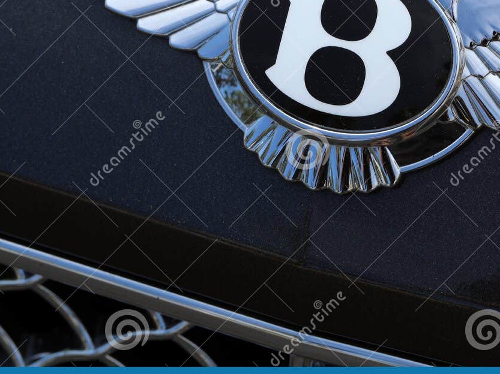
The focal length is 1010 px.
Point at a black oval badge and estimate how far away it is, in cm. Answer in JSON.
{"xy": [346, 48], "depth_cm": 28.2}
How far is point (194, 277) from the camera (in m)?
0.291
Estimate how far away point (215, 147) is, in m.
0.287
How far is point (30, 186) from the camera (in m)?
0.296
